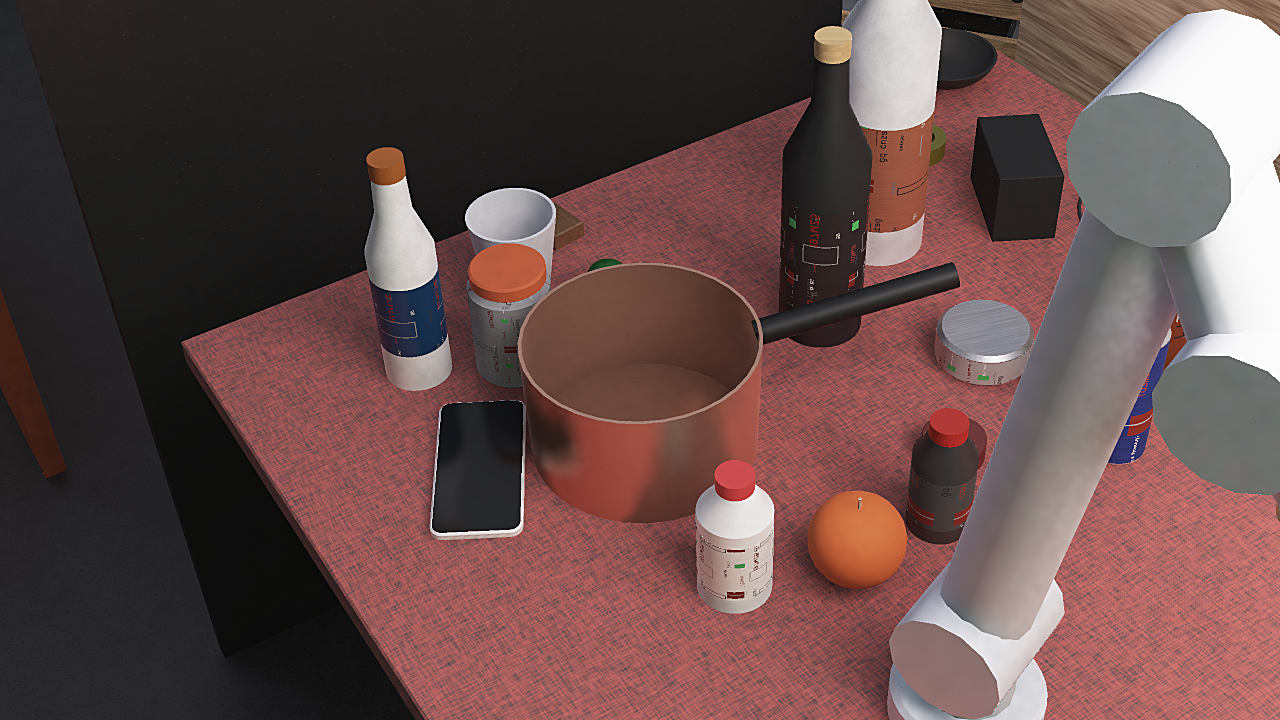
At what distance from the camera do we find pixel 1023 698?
1187 mm

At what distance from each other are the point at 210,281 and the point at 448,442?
1.791ft

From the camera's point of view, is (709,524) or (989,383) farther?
(989,383)

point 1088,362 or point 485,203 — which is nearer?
point 1088,362

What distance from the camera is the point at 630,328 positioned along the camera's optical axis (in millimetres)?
1484

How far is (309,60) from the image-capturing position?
1769 mm

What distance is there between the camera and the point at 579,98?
199.8 centimetres

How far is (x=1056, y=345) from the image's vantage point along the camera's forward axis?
3.047ft

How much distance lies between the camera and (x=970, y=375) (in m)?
1.471

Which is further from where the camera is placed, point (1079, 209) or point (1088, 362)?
point (1079, 209)

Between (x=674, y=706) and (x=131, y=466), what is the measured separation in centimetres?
147.5

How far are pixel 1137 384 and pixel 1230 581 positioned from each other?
1.444ft

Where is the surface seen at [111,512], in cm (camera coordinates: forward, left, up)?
(241.5, 75.9, -21.9)

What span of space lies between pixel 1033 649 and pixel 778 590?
9.40 inches

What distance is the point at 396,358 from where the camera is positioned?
1.480 metres

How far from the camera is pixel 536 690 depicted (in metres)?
1.250

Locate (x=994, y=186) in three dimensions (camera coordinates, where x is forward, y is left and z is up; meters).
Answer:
(1.608, -0.339, 0.166)
